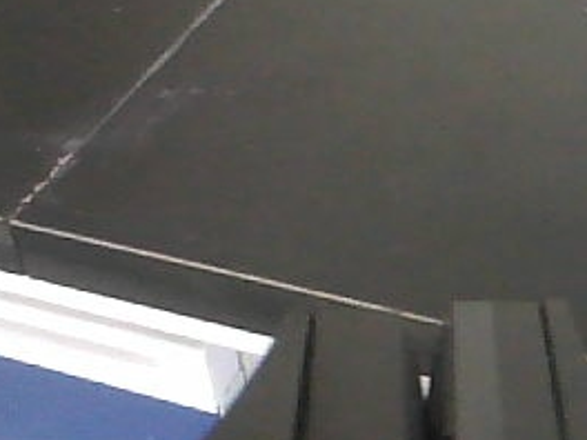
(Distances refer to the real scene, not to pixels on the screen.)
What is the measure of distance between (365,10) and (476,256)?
0.143 meters

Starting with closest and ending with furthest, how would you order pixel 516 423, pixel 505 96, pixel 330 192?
pixel 516 423
pixel 330 192
pixel 505 96

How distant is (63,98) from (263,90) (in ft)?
0.232

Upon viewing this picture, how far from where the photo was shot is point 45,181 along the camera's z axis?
36.7cm

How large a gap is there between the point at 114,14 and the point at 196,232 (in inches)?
5.41

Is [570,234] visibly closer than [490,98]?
Yes

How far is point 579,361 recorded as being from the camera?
0.340 ft

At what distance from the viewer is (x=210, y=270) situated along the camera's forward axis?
1.076 feet

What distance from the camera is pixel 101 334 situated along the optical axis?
0.379 metres

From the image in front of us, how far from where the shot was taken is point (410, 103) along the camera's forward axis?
0.375 meters

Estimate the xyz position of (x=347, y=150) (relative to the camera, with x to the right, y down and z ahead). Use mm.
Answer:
(18, -23, 360)

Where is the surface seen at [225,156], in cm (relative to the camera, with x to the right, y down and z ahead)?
(-2.2, -2.1, 36.4)

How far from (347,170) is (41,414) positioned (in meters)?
0.211

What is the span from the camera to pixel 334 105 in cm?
37.8

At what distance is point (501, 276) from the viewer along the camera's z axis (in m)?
0.310

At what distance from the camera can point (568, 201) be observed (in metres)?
0.329

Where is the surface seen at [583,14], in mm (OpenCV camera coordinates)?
(111, -78, 405)

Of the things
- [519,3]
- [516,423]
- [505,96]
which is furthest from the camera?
[519,3]

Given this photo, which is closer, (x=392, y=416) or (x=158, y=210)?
(x=392, y=416)

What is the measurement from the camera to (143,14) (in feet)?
1.432

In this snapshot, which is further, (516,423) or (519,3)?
(519,3)

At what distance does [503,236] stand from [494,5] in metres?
0.131

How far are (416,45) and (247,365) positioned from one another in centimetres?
13.0
